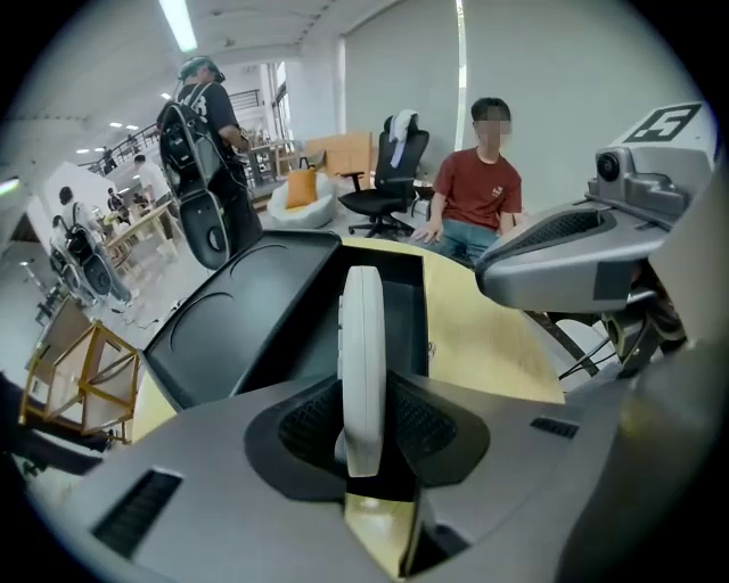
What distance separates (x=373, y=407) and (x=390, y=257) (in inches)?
7.59

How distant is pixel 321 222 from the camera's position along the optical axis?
6.713ft

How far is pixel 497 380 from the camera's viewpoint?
0.164 m

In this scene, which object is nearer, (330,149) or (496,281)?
(496,281)

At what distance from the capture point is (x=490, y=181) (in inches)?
29.73

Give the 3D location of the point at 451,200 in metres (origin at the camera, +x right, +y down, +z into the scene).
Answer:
(0.543, -0.548, 0.919)

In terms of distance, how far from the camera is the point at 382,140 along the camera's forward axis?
1.405 m

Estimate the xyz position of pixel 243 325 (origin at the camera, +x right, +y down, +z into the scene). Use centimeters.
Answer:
(-11.0, 3.2, 13.9)

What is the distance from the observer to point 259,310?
5.95 inches

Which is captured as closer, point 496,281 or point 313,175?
point 496,281

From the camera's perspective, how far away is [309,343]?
191 mm

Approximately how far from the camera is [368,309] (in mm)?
87

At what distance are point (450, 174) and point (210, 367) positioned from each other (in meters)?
1.229

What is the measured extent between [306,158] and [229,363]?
374.0 centimetres

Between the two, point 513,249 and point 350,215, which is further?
point 350,215

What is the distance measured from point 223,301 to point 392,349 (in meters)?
0.193

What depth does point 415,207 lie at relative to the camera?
168.0 centimetres

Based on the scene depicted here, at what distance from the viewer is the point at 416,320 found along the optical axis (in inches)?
8.05

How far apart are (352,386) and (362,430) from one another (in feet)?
0.085

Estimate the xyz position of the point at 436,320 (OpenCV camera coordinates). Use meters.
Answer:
(0.107, 0.044, 0.236)

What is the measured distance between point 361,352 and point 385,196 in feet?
5.473

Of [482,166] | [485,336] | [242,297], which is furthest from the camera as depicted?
[482,166]

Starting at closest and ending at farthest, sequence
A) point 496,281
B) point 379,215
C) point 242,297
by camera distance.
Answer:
1. point 496,281
2. point 242,297
3. point 379,215
